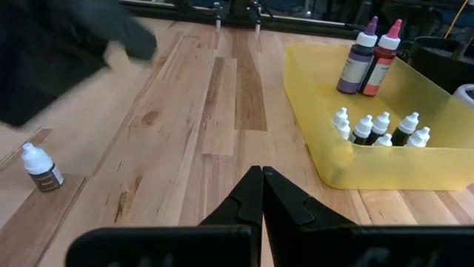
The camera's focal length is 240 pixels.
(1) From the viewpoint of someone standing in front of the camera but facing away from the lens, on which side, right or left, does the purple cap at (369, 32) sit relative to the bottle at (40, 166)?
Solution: right
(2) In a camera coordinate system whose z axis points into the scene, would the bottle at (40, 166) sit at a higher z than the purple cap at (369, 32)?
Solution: no
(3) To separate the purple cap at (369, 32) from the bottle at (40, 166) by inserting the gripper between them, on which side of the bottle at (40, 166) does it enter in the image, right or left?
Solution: right
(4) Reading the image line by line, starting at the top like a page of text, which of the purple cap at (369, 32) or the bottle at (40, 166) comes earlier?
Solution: the purple cap
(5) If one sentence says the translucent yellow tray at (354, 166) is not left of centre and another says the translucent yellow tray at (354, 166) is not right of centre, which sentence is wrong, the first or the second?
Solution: the second
